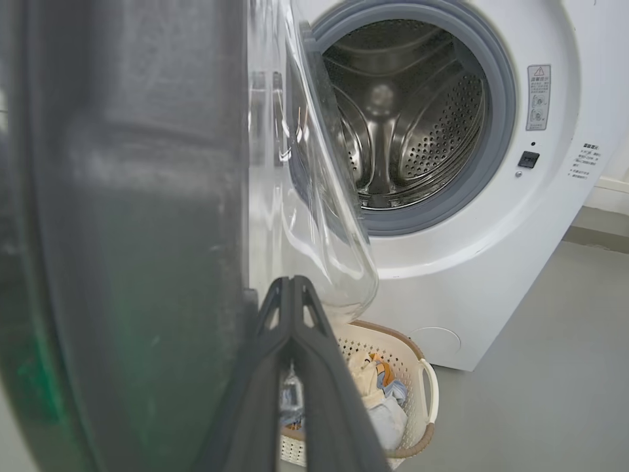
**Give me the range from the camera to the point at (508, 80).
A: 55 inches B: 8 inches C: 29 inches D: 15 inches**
D

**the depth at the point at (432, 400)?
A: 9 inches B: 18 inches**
B

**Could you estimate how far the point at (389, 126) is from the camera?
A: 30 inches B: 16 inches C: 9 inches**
A

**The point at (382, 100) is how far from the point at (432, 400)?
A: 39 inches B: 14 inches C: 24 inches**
C

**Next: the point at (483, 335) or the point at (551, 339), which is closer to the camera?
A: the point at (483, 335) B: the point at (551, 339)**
A

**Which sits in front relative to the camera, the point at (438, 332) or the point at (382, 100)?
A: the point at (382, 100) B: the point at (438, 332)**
B

